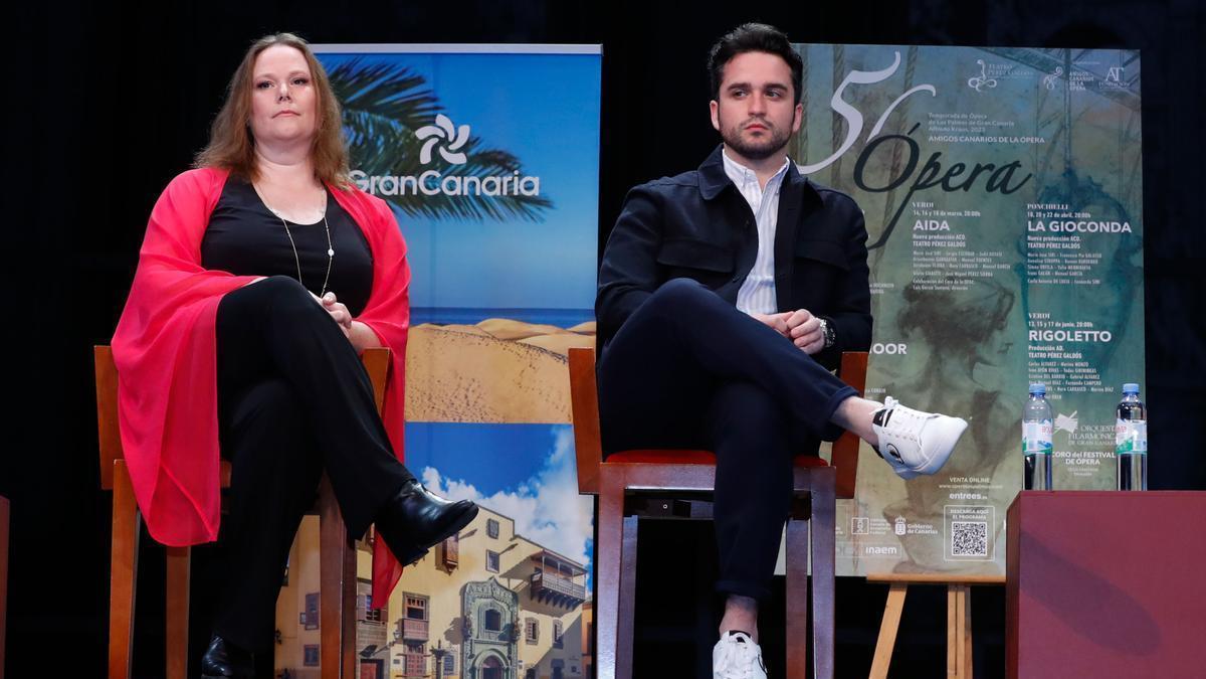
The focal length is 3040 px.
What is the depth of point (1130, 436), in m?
5.871
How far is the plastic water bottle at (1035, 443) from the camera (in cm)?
632.8
